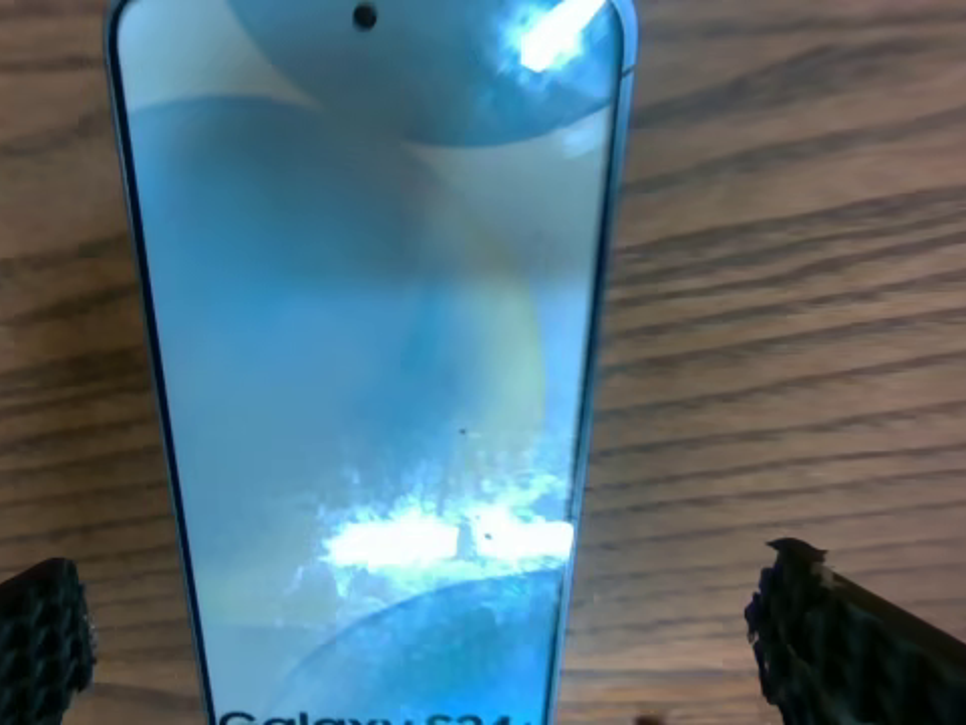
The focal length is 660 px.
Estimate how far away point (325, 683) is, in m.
0.135
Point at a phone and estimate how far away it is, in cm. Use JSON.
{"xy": [371, 143], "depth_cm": 9.5}
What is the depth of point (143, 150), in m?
0.096
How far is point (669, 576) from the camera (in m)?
0.138
